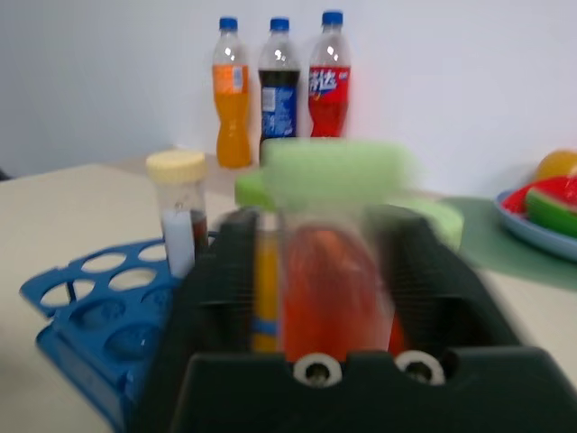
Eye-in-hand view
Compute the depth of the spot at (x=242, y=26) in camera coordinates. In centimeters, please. 60 centimeters
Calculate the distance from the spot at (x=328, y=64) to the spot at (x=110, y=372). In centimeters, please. 49 centimeters
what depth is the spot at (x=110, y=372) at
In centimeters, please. 14 centimeters
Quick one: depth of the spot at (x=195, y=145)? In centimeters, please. 75 centimeters
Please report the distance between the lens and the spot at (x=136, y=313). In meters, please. 0.18 meters
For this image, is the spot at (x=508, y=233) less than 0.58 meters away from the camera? Yes
